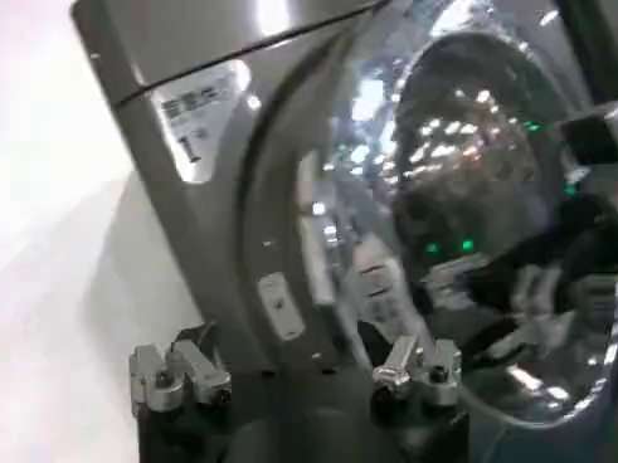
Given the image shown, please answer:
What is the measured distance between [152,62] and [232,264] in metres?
0.258

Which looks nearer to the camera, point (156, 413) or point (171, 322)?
point (156, 413)

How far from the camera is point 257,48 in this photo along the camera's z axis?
515 millimetres

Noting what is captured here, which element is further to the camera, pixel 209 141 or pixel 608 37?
pixel 608 37

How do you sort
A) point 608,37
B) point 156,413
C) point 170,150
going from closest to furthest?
point 156,413 < point 170,150 < point 608,37

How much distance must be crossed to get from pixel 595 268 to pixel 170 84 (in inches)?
17.95

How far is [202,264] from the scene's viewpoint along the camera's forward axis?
49.4cm

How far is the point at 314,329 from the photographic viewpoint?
52.1 cm

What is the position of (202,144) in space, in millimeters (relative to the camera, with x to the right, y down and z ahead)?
(-128, -104, 486)

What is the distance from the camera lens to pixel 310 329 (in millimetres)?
520

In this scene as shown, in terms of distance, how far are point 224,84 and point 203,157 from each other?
0.306 ft

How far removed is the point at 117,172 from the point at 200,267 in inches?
6.13

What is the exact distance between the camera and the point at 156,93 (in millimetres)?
476

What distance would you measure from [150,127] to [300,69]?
199mm

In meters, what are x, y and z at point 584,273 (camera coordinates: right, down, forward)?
(0.205, 0.032, 0.327)

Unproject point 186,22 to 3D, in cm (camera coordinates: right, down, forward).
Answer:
(-14.9, -25.4, 49.4)

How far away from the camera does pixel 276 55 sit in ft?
1.702

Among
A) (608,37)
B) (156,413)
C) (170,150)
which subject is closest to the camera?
(156,413)

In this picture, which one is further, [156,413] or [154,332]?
[154,332]

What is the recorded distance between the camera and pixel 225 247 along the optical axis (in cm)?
49.5

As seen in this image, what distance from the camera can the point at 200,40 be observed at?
495 millimetres

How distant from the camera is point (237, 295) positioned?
0.499 metres

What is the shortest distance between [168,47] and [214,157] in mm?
144
